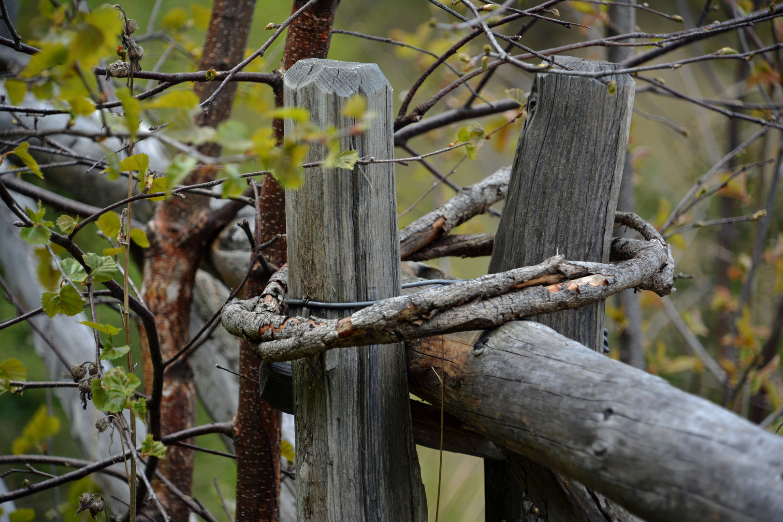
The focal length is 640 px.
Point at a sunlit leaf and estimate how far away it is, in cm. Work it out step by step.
Pixel: (130, 110)
Edges: (123, 88), (136, 137)
Span in the image = √((136 − 123)² + (137 − 88)²) = 51 px
Physical span ≈ 3.7 cm
Distance from the camera = focal length × physical span / span in the image = 640 × 3.7 / 51 = 46.4 cm
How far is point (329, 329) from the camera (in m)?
0.64
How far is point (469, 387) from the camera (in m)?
0.67
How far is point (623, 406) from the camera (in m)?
0.53
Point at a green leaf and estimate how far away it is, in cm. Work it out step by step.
Pixel: (175, 101)
Edges: (144, 104), (197, 98)
Span in the image = √((197 − 144)² + (104 − 98)²) = 53 px
Physical span ≈ 4.0 cm
Distance from the camera = focal length × physical span / span in the image = 640 × 4.0 / 53 = 48.3 cm
